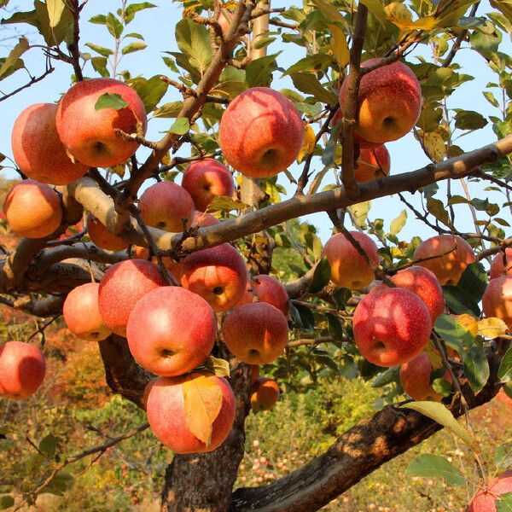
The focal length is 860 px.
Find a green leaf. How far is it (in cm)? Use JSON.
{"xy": [436, 469], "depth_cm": 77.8}
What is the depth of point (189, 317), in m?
0.767
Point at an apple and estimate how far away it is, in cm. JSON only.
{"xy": [260, 132], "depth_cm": 80.9}
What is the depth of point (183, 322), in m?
0.761
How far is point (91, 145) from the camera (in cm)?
78.1
